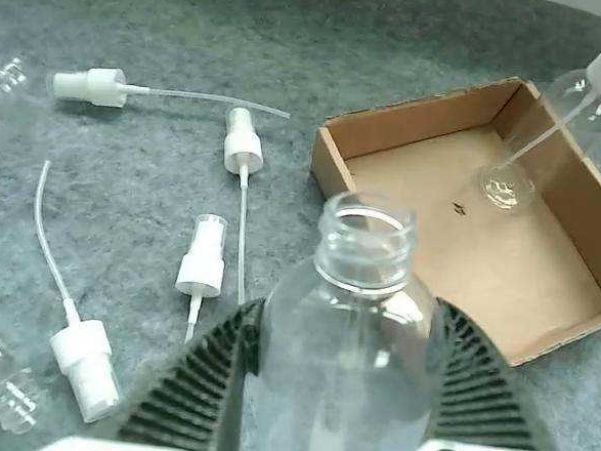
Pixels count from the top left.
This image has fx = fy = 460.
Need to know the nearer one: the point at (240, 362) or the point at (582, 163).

The point at (240, 362)

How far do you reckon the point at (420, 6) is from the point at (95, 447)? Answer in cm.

~41.3 cm

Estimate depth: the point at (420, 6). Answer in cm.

~39.4 cm

